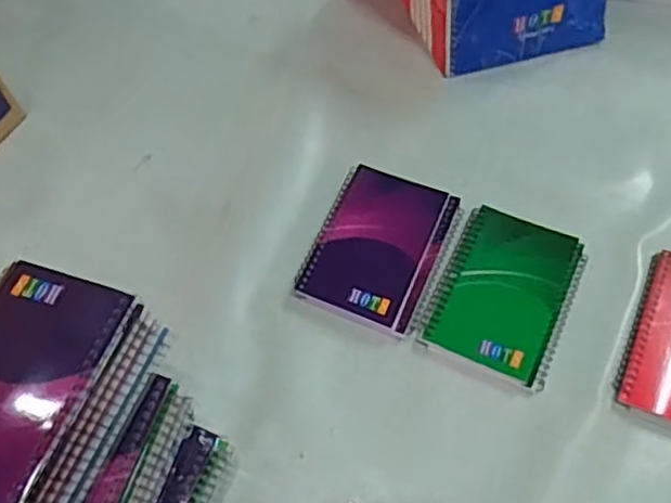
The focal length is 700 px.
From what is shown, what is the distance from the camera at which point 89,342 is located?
14.22 inches

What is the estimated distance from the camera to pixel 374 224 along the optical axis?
1.896ft

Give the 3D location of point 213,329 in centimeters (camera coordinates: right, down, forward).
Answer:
(-9.6, 6.0, 54.3)

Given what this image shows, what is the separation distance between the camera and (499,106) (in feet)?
2.164

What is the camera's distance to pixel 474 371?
52.2 cm

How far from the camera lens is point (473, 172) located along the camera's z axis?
61.6 centimetres

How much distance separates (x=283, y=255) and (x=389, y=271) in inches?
3.50

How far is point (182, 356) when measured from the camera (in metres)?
0.528

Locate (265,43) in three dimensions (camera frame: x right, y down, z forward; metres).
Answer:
(-0.075, -0.222, 0.747)

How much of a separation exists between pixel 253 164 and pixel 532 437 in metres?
0.329

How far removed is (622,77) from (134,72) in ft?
1.603

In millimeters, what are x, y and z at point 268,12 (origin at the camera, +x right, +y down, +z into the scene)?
(-75, -266, 778)

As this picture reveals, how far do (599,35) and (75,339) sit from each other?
22.42 inches

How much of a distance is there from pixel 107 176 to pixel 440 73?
13.21 inches

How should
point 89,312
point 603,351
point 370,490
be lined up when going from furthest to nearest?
point 603,351, point 370,490, point 89,312

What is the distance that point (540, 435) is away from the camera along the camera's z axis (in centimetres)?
49.9

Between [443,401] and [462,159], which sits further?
[462,159]

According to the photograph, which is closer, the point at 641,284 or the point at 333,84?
the point at 641,284

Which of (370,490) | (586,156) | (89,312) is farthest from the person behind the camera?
(586,156)

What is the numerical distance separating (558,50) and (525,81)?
1.99 inches

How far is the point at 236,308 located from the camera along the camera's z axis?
1.813ft

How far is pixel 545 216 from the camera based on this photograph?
588 millimetres

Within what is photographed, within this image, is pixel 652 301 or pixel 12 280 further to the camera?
pixel 652 301
